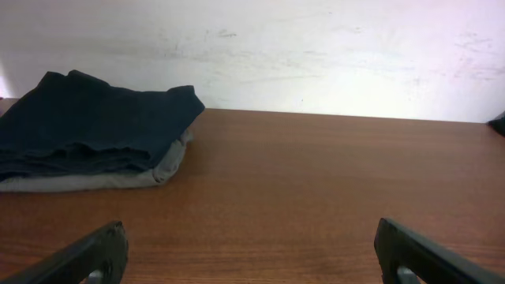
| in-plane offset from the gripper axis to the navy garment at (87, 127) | 9.5 in to the left / 2.8 in down. |
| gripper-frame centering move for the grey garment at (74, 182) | 9.0 in to the left / 4.6 in down. |
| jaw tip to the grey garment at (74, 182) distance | 12.7 in. |
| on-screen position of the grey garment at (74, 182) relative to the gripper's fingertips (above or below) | Above. |
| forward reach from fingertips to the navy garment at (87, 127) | 10.6 in. |
